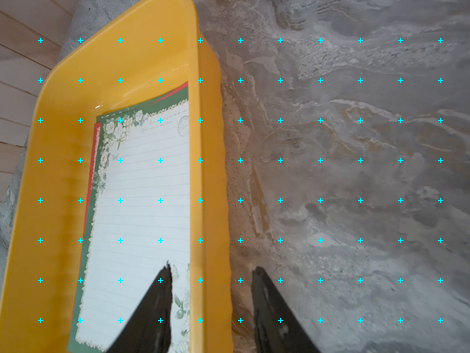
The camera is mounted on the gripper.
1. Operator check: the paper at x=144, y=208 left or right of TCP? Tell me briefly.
Looks like left.
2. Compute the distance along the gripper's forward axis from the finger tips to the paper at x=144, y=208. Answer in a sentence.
I'd say 115 millimetres.
